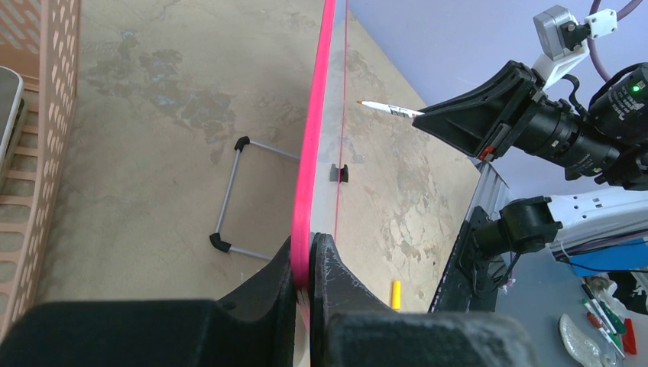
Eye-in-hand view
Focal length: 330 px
Which lies at a shorter distance from the camera: the surface at column 528, row 261 or the surface at column 485, row 118?
the surface at column 485, row 118
Which lies at a shorter distance from the camera: the surface at column 450, row 209 or the surface at column 361, row 35?
the surface at column 450, row 209
Which lies at a shorter distance from the camera: the surface at column 234, row 96 or the surface at column 597, row 326?
the surface at column 234, row 96
What's the as-the-crow-flies distance from the surface at column 450, row 209 to the surface at column 485, row 118?
~13.7in
So how far away from us is the surface at column 118, row 175 in this picture?
~13.0in
Distance between the surface at column 234, row 96 and the surface at column 528, row 261 please
~28.9in
